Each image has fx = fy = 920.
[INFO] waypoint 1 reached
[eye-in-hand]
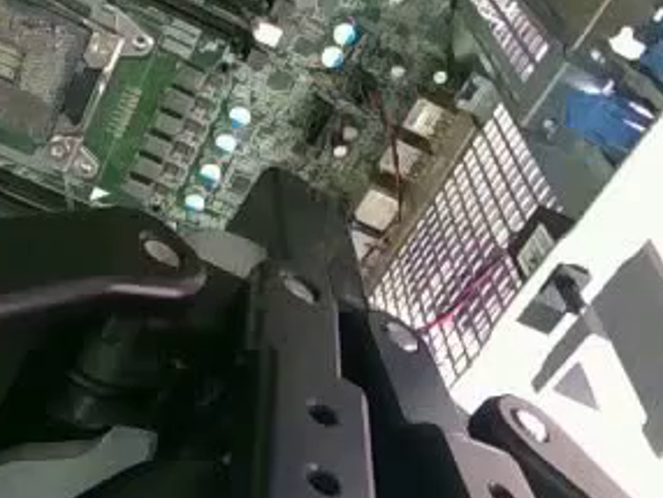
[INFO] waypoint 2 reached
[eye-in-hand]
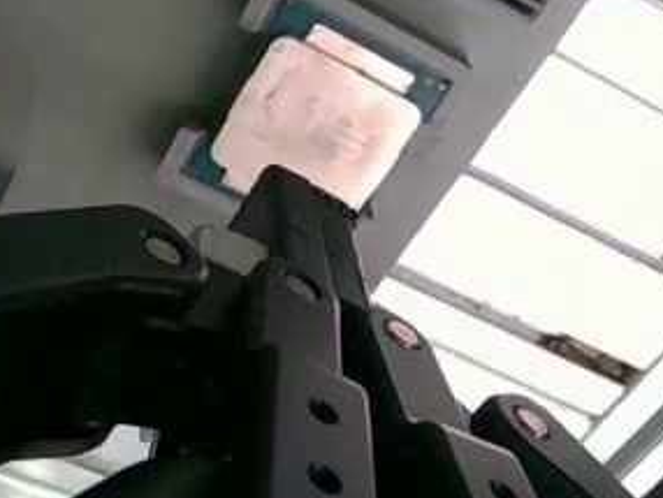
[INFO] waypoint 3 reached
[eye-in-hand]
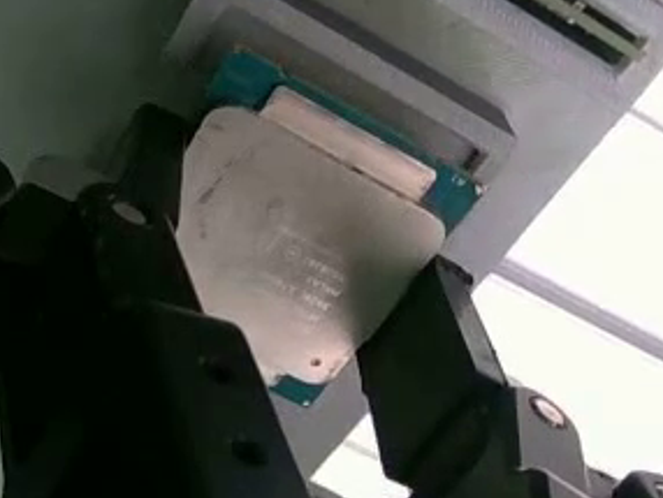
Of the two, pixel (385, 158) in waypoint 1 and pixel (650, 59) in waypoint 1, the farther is pixel (385, 158) in waypoint 1.
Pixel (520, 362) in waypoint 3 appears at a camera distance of 20 cm.
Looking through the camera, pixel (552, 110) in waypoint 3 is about 16 cm away.
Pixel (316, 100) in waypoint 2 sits 23 cm from the camera.
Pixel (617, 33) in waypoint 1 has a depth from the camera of 23 cm.
